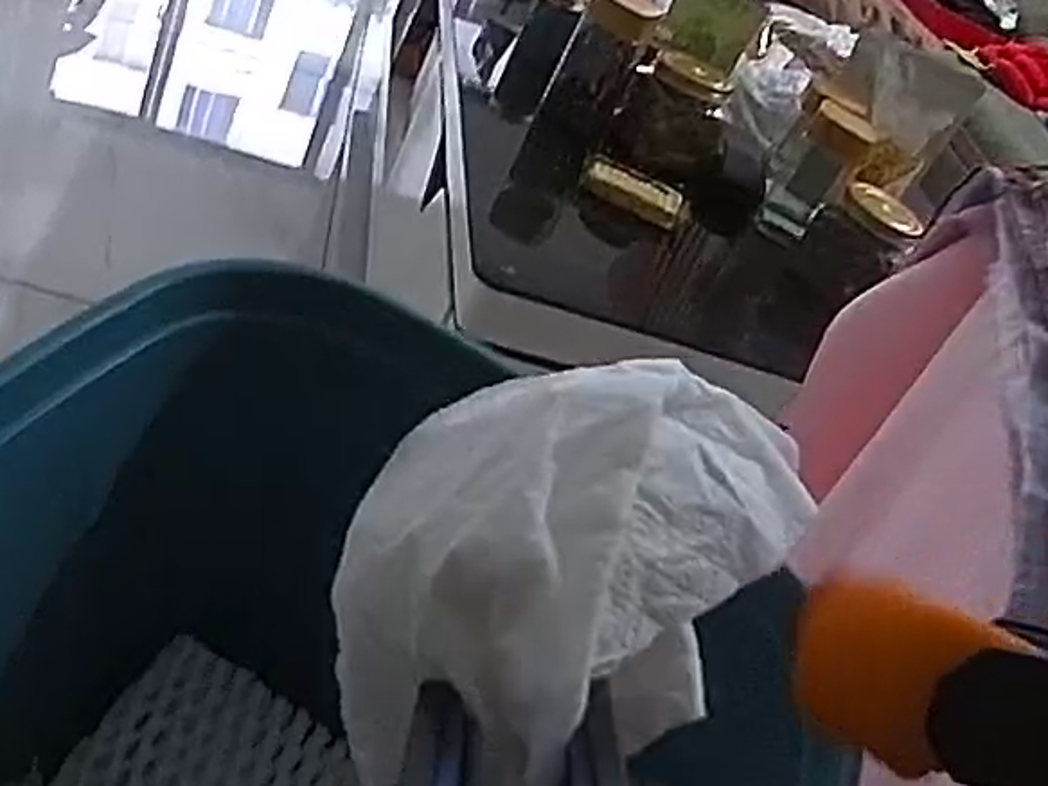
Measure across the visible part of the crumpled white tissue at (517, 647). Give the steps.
True size: about 4.6 cm
Edges: (340, 556), (673, 729)
Apparent size = sqrt((673 - 340)^2 + (729 - 556)^2) = 375 px
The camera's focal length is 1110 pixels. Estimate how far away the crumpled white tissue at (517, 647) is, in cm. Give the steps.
Distance = focal length * true size / apparent size = 1110 * 4.6 / 375 = 13.6 cm
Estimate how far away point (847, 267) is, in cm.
108.2
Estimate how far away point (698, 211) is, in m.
1.083
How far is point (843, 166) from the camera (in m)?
1.071
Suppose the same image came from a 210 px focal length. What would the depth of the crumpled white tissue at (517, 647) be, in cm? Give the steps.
Distance = focal length * true size / apparent size = 210 * 4.6 / 375 = 2.6 cm
